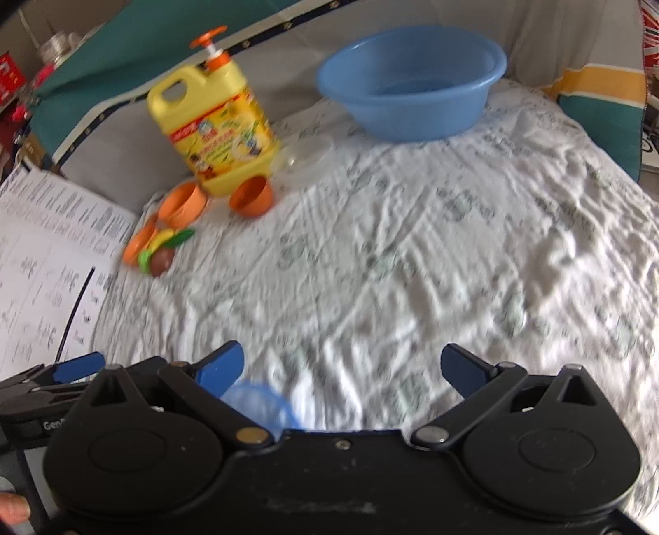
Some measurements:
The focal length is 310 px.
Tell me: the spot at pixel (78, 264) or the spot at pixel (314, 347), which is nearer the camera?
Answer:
spot at pixel (314, 347)
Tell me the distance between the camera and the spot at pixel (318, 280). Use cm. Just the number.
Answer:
31.0
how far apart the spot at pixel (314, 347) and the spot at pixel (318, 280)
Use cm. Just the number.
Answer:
7.4
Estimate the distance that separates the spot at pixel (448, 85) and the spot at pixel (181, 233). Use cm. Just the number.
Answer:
51.5
